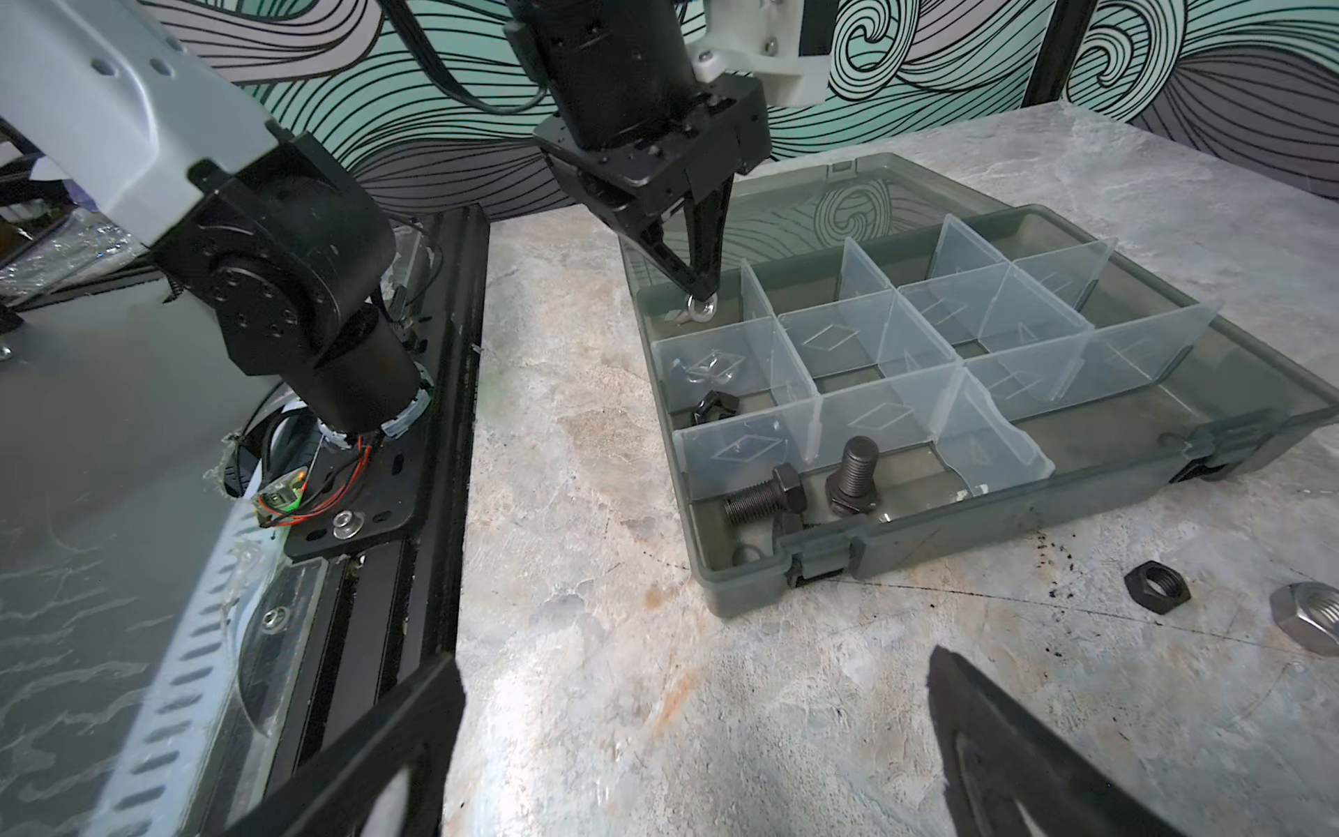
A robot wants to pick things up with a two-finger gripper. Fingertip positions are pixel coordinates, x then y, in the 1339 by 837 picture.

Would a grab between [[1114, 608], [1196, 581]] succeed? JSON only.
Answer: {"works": true}

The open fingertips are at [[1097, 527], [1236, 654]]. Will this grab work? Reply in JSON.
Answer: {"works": false, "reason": "blocked"}

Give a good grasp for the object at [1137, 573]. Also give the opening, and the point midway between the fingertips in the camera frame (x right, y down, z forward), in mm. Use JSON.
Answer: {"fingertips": [[1087, 610], [1213, 569]], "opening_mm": 65, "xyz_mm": [205, 74, 208]}

